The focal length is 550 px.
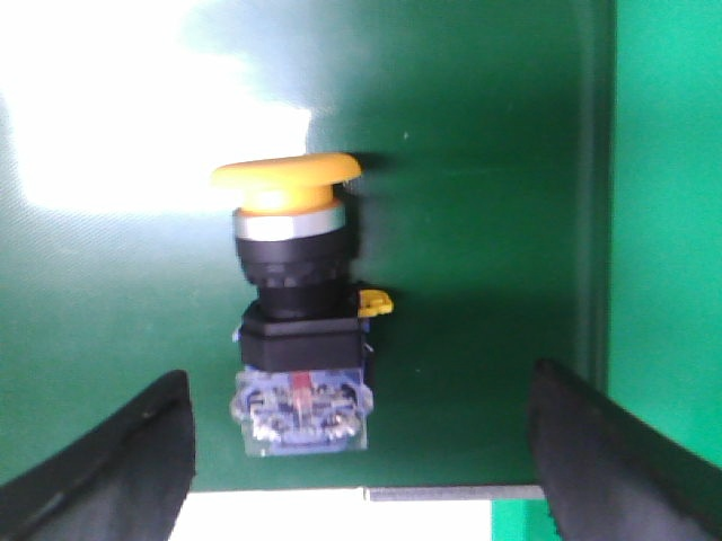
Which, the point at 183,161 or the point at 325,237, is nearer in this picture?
the point at 325,237

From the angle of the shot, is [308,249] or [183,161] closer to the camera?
[308,249]

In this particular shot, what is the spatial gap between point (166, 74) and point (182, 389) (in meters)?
0.09

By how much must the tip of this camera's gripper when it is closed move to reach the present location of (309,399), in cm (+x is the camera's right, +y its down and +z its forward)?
(-1.5, 0.5, 2.9)

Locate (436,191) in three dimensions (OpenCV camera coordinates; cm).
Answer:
(2.3, -1.9, 15.9)

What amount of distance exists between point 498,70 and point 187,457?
0.402 feet

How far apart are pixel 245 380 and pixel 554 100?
0.11 m

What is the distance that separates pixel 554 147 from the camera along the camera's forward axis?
0.512 feet

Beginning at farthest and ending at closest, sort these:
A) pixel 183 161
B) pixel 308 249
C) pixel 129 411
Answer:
1. pixel 183 161
2. pixel 308 249
3. pixel 129 411

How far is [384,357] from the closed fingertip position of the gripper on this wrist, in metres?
0.05

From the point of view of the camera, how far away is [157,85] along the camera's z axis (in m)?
0.15

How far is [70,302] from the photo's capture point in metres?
0.17

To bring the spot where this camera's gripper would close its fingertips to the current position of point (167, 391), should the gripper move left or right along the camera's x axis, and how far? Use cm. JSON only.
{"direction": "left", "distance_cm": 3.7}

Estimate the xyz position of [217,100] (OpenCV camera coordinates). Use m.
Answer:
(-0.039, -0.044, 0.156)

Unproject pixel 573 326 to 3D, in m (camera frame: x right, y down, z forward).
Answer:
(0.064, 0.020, 0.166)

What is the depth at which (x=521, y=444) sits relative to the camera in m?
0.17

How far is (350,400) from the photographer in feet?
0.48

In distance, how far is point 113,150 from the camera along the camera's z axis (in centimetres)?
15.9

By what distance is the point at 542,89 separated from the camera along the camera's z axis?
0.502 ft

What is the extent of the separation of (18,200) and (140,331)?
0.05 metres

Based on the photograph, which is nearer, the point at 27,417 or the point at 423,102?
the point at 423,102

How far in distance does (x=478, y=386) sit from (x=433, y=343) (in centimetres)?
1.9

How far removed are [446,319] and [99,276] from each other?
10.4cm

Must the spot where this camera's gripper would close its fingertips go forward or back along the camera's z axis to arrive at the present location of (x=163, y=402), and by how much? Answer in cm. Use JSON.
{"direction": "back", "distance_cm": 1.9}

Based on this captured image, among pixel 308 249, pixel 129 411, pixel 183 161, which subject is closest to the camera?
pixel 129 411

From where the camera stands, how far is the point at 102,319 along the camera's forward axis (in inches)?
6.65

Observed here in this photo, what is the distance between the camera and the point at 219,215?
162mm
